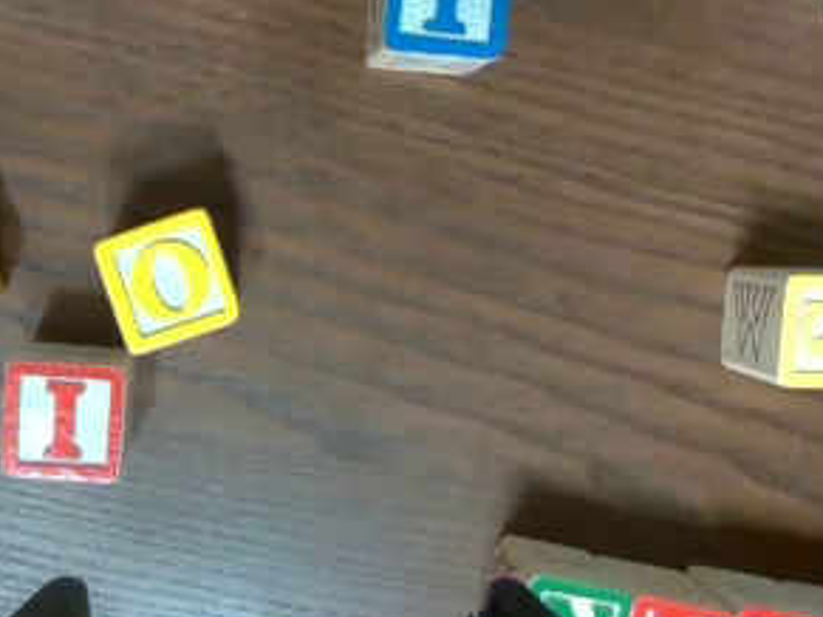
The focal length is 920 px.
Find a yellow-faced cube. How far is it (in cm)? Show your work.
Location: (165, 275)
Opposite edges: (148, 224), (187, 339)
Span in pixels = sqrt((187 - 148)^2 + (339 - 224)^2) = 121 px
Physical span: about 3.0 cm
Distance from the camera = focal length * physical span / span in pixels = 920 * 3.0 / 121 = 22.8 cm
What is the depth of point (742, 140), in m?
0.264
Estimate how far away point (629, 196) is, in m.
0.264
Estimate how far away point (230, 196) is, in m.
0.257
